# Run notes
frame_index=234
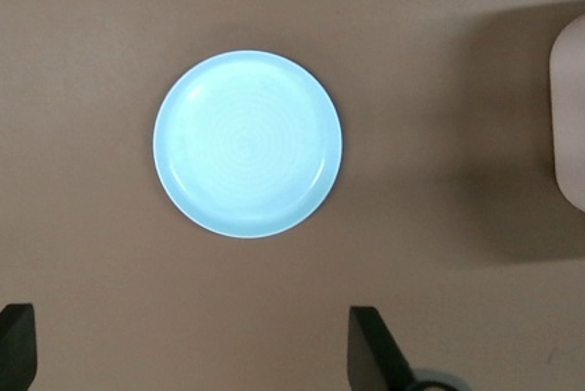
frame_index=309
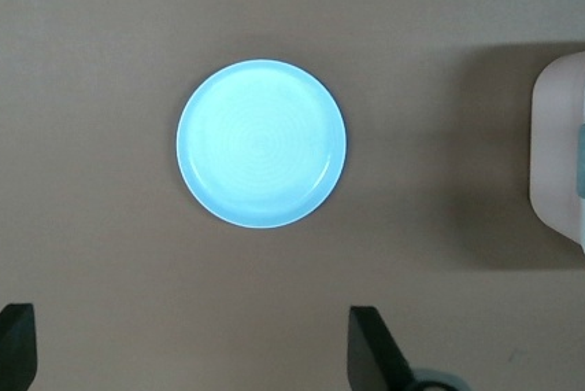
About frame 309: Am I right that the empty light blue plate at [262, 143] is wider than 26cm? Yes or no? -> No.
